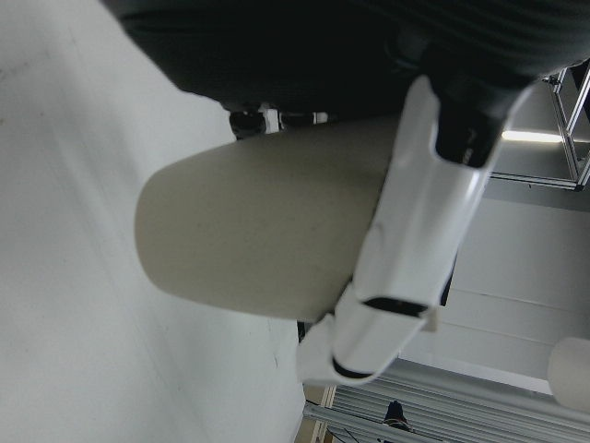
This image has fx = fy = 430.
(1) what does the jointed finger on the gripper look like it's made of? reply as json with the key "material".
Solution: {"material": "plastic"}
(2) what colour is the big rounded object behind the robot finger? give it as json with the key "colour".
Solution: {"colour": "beige"}
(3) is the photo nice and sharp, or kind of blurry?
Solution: it's kind of blurry, with soft edges on most things.
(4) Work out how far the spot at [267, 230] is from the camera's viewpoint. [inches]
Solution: 4.6
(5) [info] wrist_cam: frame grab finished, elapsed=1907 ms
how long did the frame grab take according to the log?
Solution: the frame grab took 1907 ms.
